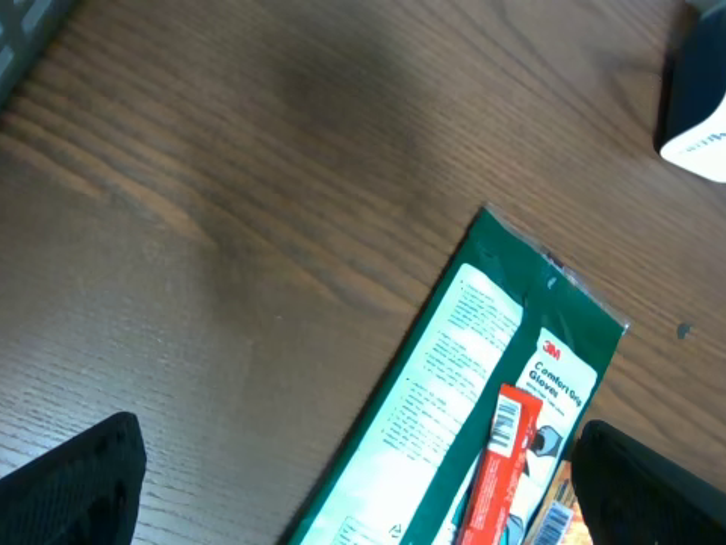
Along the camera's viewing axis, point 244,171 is 28 cm out.
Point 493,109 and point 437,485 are 25 cm apart.
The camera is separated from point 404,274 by 30 cm.
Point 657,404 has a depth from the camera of 37 cm.
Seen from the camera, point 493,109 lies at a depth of 34 cm.
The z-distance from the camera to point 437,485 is 28 cm.
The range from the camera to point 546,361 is 32 cm.
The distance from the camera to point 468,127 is 33 cm.
